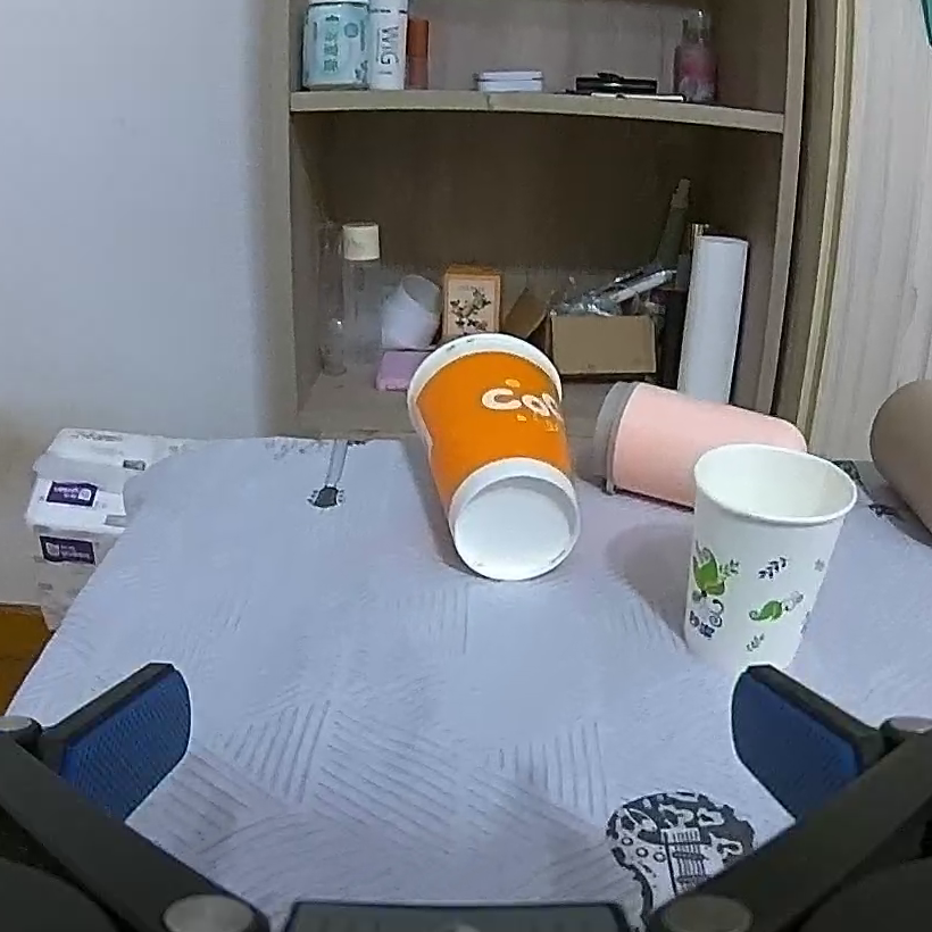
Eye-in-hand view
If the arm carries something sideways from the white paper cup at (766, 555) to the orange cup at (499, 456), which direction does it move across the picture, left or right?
left
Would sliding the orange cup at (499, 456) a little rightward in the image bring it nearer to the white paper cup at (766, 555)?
yes
